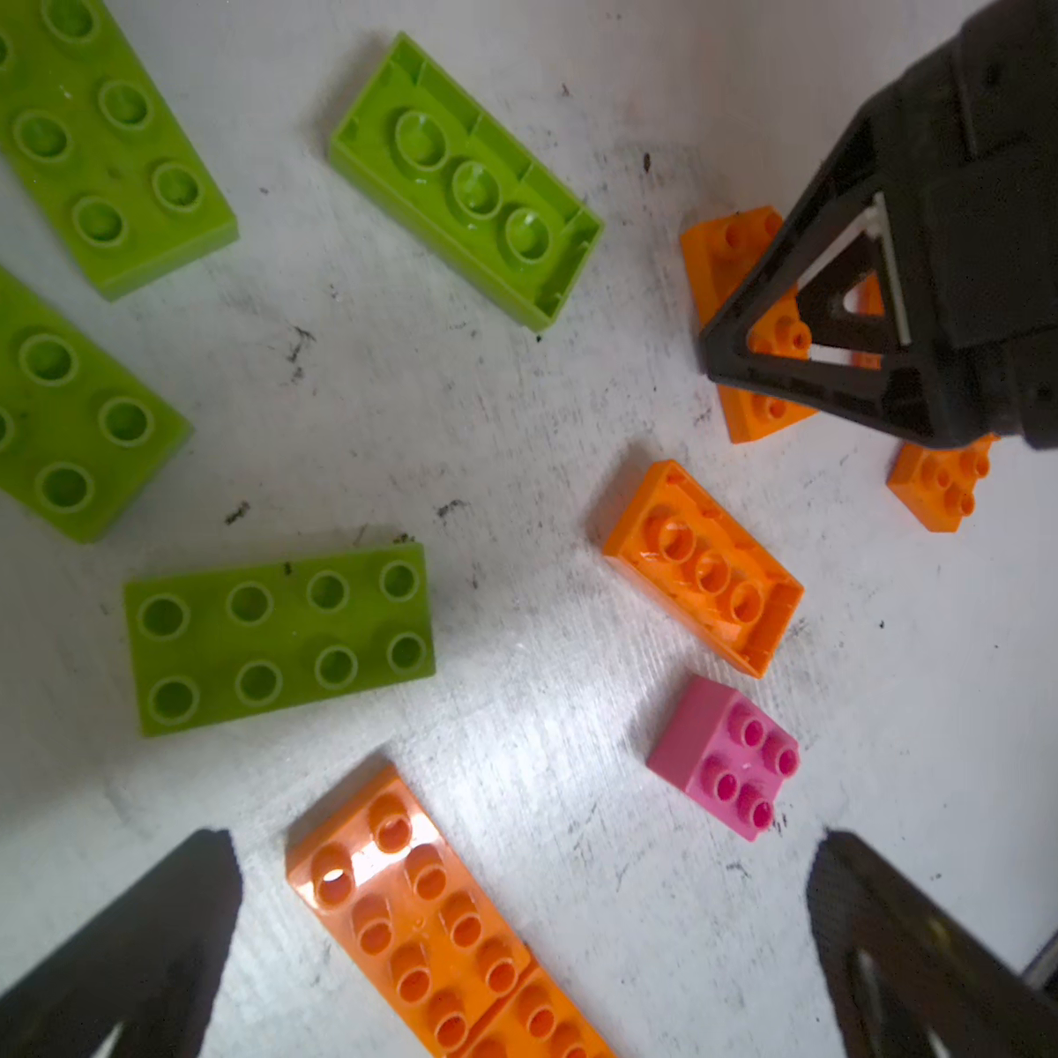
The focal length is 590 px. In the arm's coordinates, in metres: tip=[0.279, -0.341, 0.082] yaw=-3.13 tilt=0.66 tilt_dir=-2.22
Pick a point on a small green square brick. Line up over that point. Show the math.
Small green square brick: at (272, 637)
Spot straight below the gripper: (419, 744)
Offset right in the image ≈ -0.036 m
Offset up in the image ≈ 0.029 m
Image right, in the arm's axes = (cos(yaw), sin(yaw)) = (cos(-3.13), sin(-3.13)) = (-1.000, -0.012)
Image up, in the arm's axes = (-sin(yaw), cos(yaw)) = (0.012, -1.000)
Move = offset right · image right + offset up · image up = -0.036 · (-1.000, -0.012) + 0.029 · (0.012, -1.000) = (0.036, -0.029) m
Target = tip + move = (0.279, -0.341) + (0.036, -0.029) = (0.315, -0.370) m
Distance to move = √(0.036² + (-0.029)²) = 0.046 m
Lined up before the move (within 0.02 m)? 0.046 ≥ 0.02, so no
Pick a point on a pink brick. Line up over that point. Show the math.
Pink brick: at (725, 755)
Spot straight below the gripper: (419, 744)
Offset right in the image ≈ 0.082 m
Offset up in the image ≈ -0.008 m
Image right, in the arm's axes = (cos(yaw), sin(yaw)) = (cos(-3.13), sin(-3.13)) = (-1.000, -0.012)
Image up, in the arm's axes = (-sin(yaw), cos(yaw)) = (0.012, -1.000)
Move = offset right · image right + offset up · image up = 0.082 · (-1.000, -0.012) + (-0.008) · (0.012, -1.000) = (-0.082, 0.007) m
Target = tip + move = (0.279, -0.341) + (-0.082, 0.007) = (0.197, -0.334) m
Distance to move = √((-0.082)² + 0.007²) = 0.082 m
Lined up before the move (within 0.02 m)? 0.082 ≥ 0.02, so no
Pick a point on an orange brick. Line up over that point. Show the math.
Orange brick: at (678, 545)
Spot straight below the gripper: (419, 744)
Offset right in the image ≈ 0.073 m
Offset up in the image ≈ 0.048 m
Image right, in the arm's axes = (cos(yaw), sin(yaw)) = (cos(-3.13), sin(-3.13)) = (-1.000, -0.012)
Image up, in the arm's axes = (-sin(yaw), cos(yaw)) = (0.012, -1.000)
Move = offset right · image right + offset up · image up = 0.073 · (-1.000, -0.012) + 0.048 · (0.012, -1.000) = (-0.072, -0.049) m
Target = tip + move = (0.279, -0.341) + (-0.072, -0.049) = (0.207, -0.390) m
Distance to move = √((-0.072)² + (-0.049)²) = 0.087 m
Lined up before the move (within 0.02 m)? 0.087 ≥ 0.02, so no
